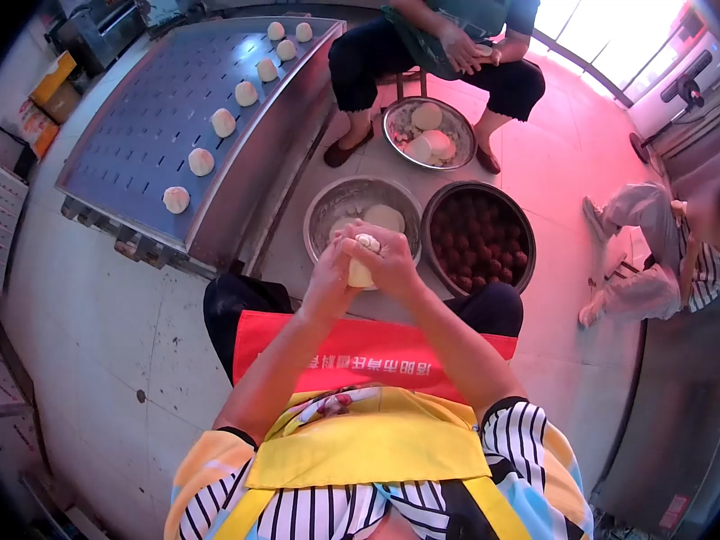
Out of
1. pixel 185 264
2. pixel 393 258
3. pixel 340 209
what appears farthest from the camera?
pixel 340 209

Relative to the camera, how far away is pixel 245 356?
427 mm

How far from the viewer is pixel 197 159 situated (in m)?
0.560

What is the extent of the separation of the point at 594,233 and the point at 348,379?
4.812 ft

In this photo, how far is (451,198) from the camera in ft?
2.994

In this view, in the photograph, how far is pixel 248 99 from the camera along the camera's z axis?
625 millimetres

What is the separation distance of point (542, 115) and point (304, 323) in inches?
70.09

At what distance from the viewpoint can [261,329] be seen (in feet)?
1.459

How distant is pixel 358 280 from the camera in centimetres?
36.1

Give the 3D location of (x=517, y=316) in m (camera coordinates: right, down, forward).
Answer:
(0.324, 0.096, 0.499)

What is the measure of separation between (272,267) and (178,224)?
378mm

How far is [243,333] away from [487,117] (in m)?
1.133

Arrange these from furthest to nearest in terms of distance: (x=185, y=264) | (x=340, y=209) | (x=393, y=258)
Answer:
(x=340, y=209) → (x=185, y=264) → (x=393, y=258)

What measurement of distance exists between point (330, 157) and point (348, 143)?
0.084 metres

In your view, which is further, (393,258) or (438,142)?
(438,142)

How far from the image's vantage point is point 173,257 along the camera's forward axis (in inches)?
27.15

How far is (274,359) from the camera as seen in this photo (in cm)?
31.7

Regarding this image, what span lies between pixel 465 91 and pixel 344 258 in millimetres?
1275

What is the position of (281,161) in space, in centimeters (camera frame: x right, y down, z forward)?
(-23.2, -31.8, 75.1)

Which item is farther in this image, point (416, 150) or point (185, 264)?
point (416, 150)

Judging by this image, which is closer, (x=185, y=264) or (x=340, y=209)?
(x=185, y=264)

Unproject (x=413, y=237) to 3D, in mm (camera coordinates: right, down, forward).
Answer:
(173, -105, 877)

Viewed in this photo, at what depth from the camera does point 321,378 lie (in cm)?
49.6
